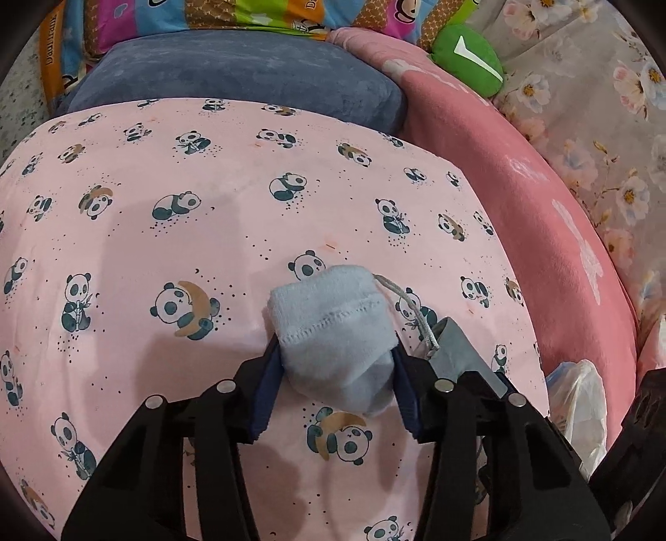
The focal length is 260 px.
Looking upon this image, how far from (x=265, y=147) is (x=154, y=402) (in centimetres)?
19.5

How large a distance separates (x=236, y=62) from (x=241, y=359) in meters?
0.461

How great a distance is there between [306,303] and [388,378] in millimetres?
44

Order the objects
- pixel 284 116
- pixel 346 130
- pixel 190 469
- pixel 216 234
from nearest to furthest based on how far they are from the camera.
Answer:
pixel 190 469
pixel 216 234
pixel 284 116
pixel 346 130

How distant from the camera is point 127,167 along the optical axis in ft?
0.452

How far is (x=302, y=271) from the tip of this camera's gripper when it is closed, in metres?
0.042

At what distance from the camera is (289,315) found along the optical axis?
0.313ft

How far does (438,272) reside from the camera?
19.0 cm

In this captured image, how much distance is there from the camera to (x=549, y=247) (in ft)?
1.003

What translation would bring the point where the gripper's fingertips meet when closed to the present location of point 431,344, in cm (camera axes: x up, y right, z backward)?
(-0.7, 5.5, -0.3)

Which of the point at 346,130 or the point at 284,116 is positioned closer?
the point at 284,116

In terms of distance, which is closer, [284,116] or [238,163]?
[238,163]

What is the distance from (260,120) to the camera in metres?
0.211

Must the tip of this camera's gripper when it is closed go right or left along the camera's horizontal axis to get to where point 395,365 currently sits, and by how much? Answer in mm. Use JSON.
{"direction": "right", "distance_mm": 25}

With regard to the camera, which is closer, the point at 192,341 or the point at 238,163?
the point at 192,341

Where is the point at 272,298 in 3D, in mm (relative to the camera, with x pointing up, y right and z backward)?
(-11, -24, -100)

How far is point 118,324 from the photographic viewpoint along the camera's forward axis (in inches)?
3.71

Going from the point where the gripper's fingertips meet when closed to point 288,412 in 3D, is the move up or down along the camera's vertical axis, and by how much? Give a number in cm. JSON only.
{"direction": "down", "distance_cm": 3.3}

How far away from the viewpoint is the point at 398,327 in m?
0.153

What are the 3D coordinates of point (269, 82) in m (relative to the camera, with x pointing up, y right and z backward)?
(0.322, -0.110, -0.344)

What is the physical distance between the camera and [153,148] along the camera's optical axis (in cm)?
15.4

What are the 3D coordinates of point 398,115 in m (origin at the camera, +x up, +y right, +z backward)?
(0.380, 0.160, -0.532)

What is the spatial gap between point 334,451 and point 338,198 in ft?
0.548

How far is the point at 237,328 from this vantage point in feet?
0.392

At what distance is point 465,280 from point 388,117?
1.651ft

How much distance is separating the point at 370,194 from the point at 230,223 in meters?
0.114

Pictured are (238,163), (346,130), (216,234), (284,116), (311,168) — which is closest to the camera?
(216,234)
